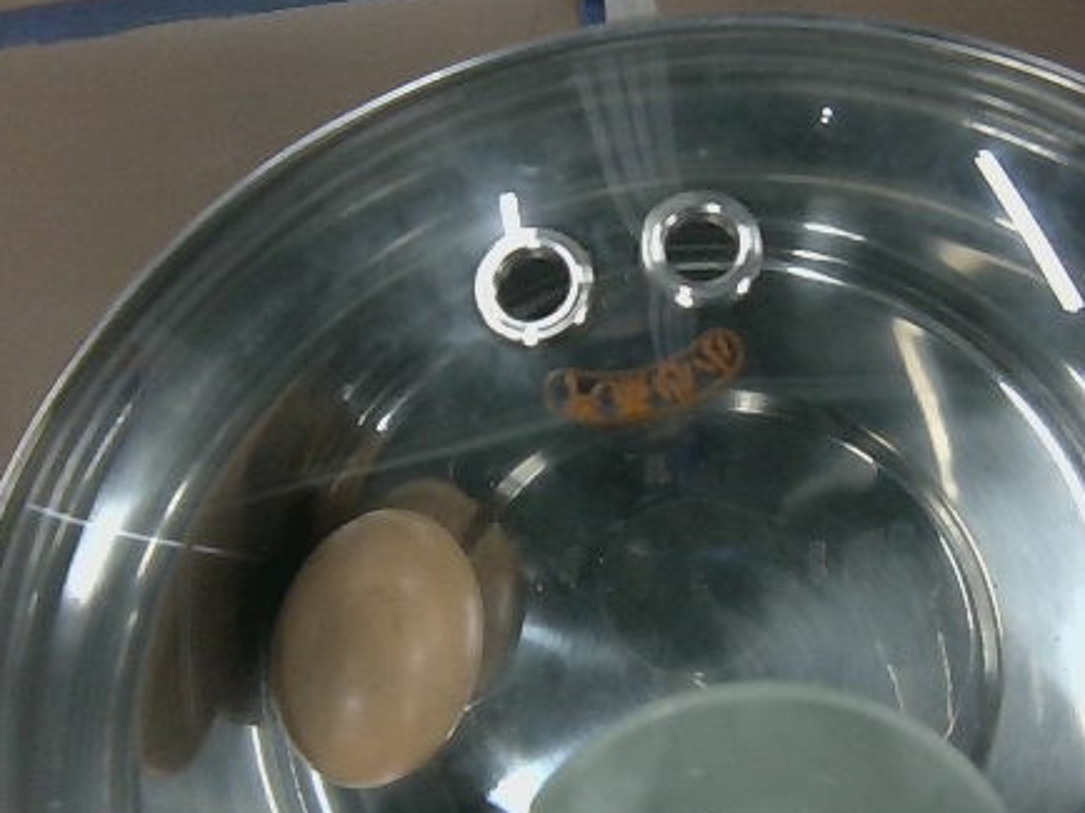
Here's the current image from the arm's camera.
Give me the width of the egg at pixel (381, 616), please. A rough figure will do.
approximately 41 mm

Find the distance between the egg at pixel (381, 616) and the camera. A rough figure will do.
approximately 230 mm

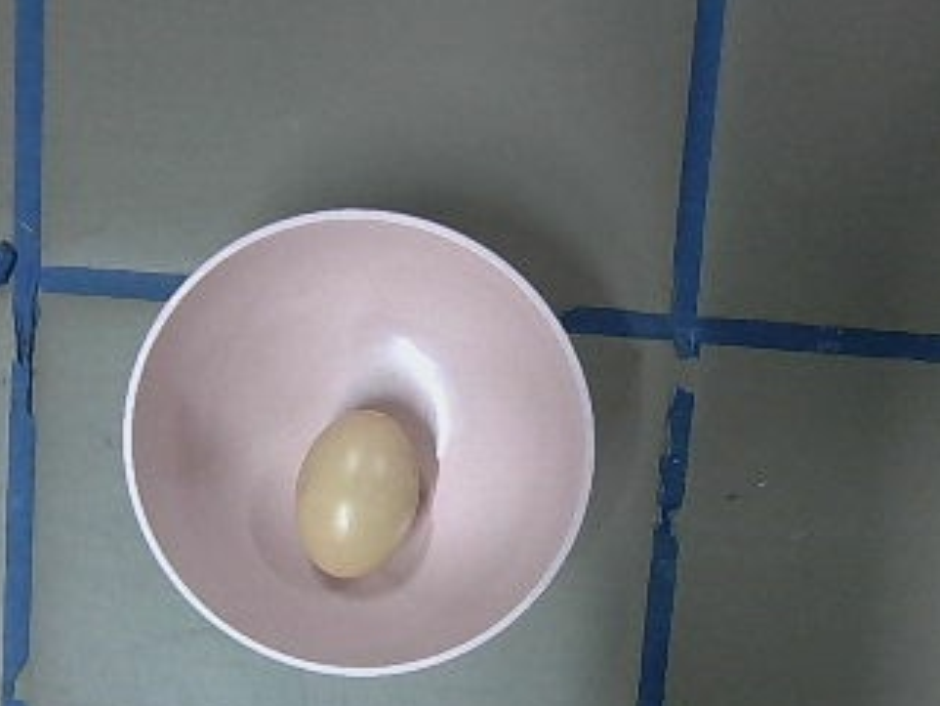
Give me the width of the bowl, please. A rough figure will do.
approximately 150 mm

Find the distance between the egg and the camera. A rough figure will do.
approximately 463 mm

